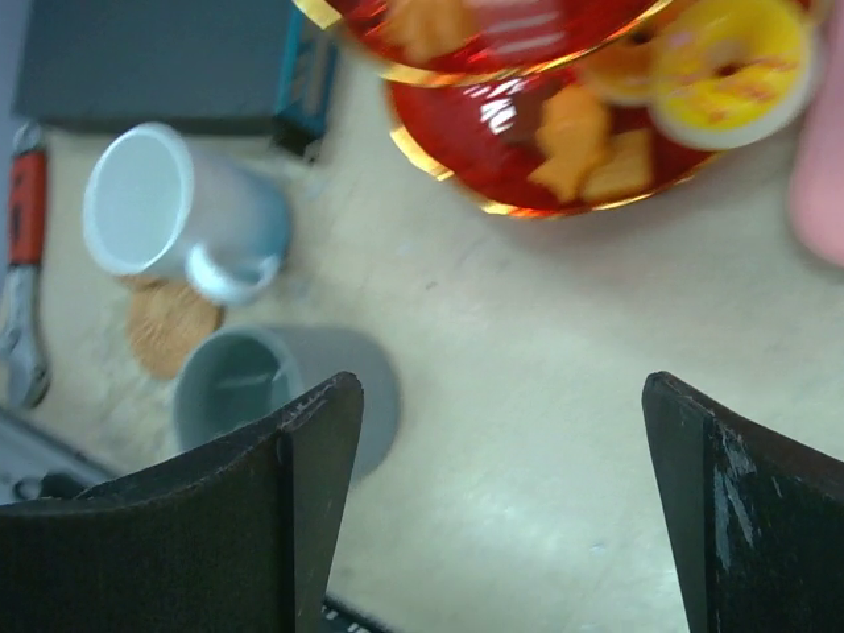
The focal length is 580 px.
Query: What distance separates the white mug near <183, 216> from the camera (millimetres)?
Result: It's roughly 314 mm from the lens.
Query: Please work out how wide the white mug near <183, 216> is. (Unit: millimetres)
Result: Roughly 81 mm.
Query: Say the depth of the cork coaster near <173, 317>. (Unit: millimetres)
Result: I'd say 433 mm.
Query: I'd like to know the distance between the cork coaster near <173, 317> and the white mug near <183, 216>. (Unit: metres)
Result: Around 0.151 m, point to point.
